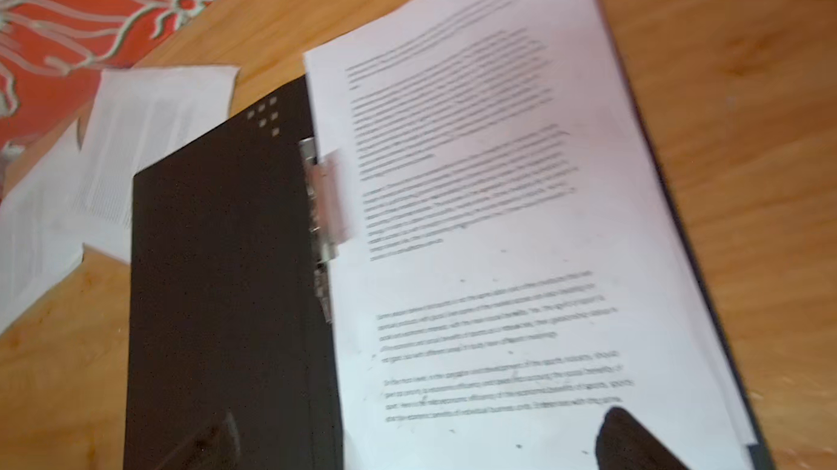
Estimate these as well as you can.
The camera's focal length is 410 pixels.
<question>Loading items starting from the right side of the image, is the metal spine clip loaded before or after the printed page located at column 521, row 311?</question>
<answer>after</answer>
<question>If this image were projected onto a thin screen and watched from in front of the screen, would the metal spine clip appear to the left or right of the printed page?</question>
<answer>left</answer>
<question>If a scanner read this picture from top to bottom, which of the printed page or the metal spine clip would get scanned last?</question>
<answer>the printed page</answer>
